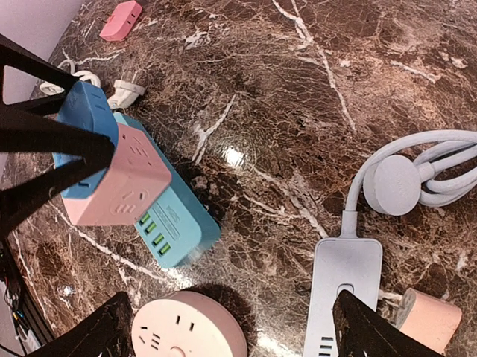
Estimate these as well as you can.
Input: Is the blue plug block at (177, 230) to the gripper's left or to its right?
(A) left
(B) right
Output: A
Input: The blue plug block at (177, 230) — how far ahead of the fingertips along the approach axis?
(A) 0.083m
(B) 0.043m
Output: A
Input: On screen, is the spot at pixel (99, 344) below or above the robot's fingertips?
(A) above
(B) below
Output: B
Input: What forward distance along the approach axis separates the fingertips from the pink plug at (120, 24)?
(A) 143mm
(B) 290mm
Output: B
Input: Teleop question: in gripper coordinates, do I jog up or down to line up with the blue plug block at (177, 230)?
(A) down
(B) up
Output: A
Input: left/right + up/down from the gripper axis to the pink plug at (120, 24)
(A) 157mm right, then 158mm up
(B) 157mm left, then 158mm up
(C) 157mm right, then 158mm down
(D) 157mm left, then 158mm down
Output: B
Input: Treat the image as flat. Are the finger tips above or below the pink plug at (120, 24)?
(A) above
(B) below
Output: B
